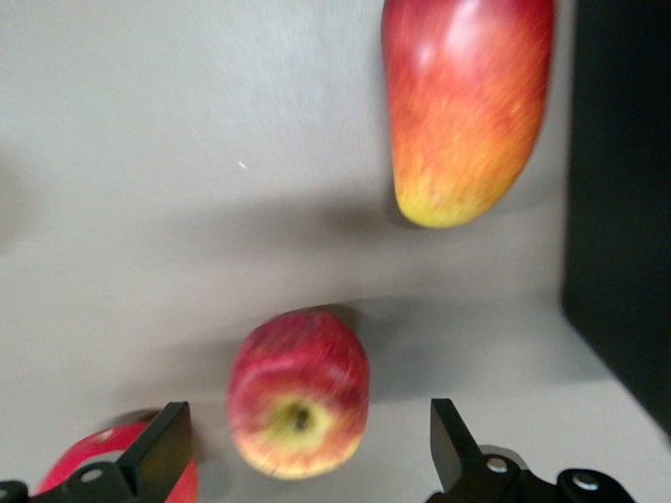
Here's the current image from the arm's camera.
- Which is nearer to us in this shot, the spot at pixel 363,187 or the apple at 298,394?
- the apple at 298,394
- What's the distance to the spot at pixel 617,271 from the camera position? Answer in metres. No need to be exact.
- It's 0.17 metres away.
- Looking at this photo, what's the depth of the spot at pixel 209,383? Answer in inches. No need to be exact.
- It's about 9 inches away.
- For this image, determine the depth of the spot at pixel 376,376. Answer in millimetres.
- I'd say 237 millimetres.
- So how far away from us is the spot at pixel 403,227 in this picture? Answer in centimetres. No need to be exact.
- Estimated at 21 centimetres.
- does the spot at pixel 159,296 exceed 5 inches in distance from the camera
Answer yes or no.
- yes
